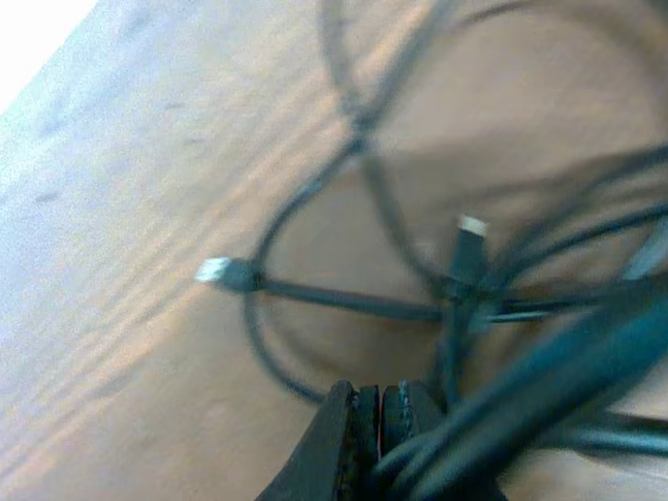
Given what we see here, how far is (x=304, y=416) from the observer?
0.593 feet

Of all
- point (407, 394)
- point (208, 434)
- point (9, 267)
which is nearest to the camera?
point (407, 394)

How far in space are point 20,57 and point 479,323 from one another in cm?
47.7

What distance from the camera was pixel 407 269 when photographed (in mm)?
182

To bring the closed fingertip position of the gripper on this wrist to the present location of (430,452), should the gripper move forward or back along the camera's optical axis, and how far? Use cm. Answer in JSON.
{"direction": "back", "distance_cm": 3.0}

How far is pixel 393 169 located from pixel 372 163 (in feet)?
0.04

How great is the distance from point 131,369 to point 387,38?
0.705ft

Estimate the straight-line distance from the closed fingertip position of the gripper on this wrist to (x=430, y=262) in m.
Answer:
0.09

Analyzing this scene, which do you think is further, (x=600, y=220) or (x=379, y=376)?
(x=379, y=376)

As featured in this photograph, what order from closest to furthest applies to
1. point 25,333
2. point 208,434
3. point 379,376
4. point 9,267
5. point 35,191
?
point 379,376 < point 208,434 < point 25,333 < point 9,267 < point 35,191

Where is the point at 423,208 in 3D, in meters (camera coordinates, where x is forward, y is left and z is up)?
(0.188, -0.038, 0.018)

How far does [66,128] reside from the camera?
0.37 meters

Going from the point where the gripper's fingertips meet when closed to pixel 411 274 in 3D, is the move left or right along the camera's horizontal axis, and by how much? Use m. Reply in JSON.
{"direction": "right", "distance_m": 0.023}

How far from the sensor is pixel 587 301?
5.58 inches

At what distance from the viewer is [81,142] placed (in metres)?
0.35

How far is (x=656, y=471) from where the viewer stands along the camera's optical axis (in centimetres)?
11.9

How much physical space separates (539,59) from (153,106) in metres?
0.25

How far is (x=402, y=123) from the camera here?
210 mm

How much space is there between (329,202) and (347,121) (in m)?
0.04

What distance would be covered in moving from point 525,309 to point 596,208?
45 mm

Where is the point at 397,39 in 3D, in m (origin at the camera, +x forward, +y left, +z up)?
(0.232, -0.033, 0.109)

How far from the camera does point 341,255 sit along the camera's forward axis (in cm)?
20.0

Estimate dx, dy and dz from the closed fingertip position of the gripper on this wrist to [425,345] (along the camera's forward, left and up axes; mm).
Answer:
(72, -26, -2)

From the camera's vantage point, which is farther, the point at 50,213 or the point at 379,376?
the point at 50,213

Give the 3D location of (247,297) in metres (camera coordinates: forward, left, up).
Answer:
(0.218, 0.040, -0.022)

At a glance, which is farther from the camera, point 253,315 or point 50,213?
point 50,213

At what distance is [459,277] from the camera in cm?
16.2
